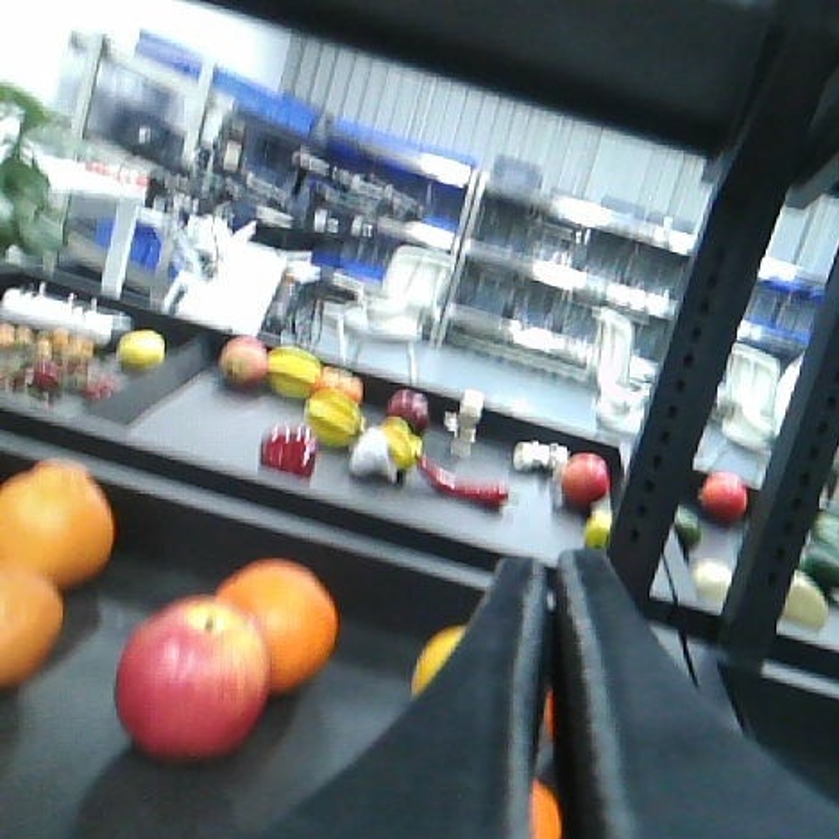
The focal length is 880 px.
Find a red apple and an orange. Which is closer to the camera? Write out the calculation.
Red apple: pixel (190, 677), depth ≈ 54.6 cm
Orange: pixel (278, 618), depth ≈ 64.8 cm
Comparison: 54.6 < 64.8
Answer: red apple
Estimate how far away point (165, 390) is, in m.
1.333
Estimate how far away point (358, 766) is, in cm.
7.1
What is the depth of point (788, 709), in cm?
81.6
